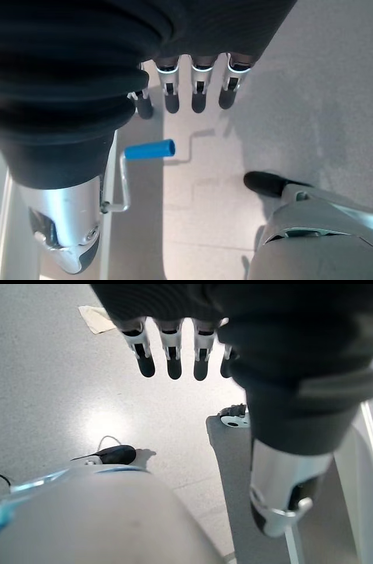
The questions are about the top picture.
[request] Can you tell how far pixel (x=195, y=253) is from the camera? Report lengths in inches.
[reply] 24.4
[request] Is pixel (x=29, y=159) in excess of 3.6 in from the lens? Answer yes or no.
[reply] no
[request] From pixel (x=236, y=142), how far is pixel (x=230, y=151)? Report lengths in inches.
[reply] 1.6
[request] Quick check: how far is pixel (x=47, y=209) from pixel (x=172, y=204)? Report lengths in inches.
[reply] 24.7
[request] Give the depth of pixel (x=47, y=209) relative to the camera. Report lengths in inches.
[reply] 3.1
